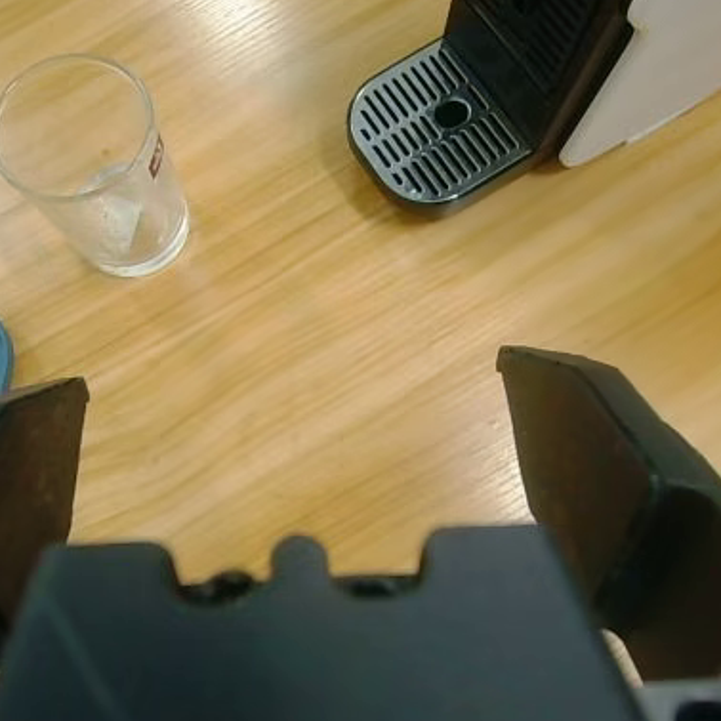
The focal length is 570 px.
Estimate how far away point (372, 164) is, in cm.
29.5
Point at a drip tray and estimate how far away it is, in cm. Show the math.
Position in the image: (432, 136)
Endpoints: (381, 73), (477, 191)
Apparent size = sqrt((477 - 381)^2 + (191 - 73)^2) = 152 px
Actual size: about 8.4 cm
Distance from the camera = focal length * actual size / apparent size = 570 * 8.4 / 152 = 31.5 cm
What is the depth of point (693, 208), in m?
0.310
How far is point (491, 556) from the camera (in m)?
0.056
